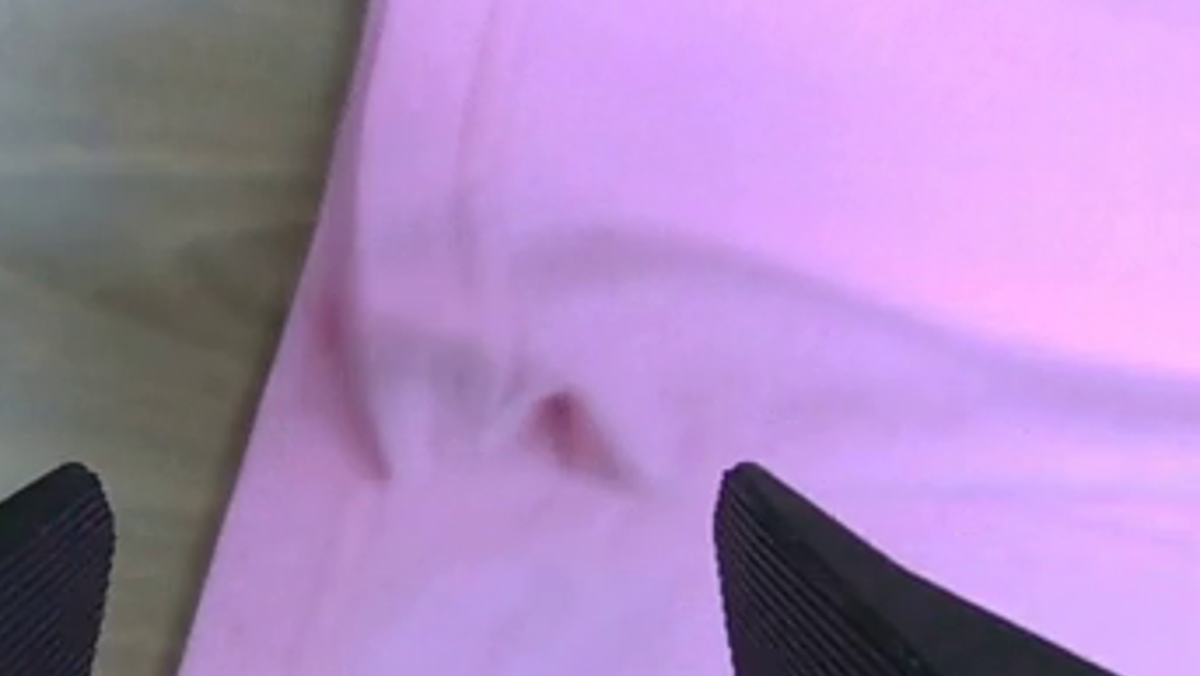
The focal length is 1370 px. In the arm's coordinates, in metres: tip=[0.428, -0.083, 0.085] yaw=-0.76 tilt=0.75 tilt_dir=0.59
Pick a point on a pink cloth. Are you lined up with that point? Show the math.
Pink cloth: pixel (1100, 250)
Going straight down, the gripper lands at: (336, 361)
Offset right in the image ≈ 0.135 m
Offset up in the image ≈ 0.014 m
Image right, in the arm's axes = (cos(yaw), sin(yaw)) = (cos(-0.76), sin(-0.76)) = (0.725, -0.689)
Image up, in the arm's axes = (-sin(yaw), cos(yaw)) = (0.689, 0.725)
Move = offset right · image right + offset up · image up = 0.135 · (0.725, -0.689) + 0.014 · (0.689, 0.725) = (0.108, -0.083) m
New position = tip + move = (0.428, -0.083) + (0.108, -0.083) = (0.536, -0.166) m
Length of the move = √(0.108² + (-0.083)²) = 0.136 m
Lined up (within 0.02 m)? 0.136 ≥ 0.02, so no
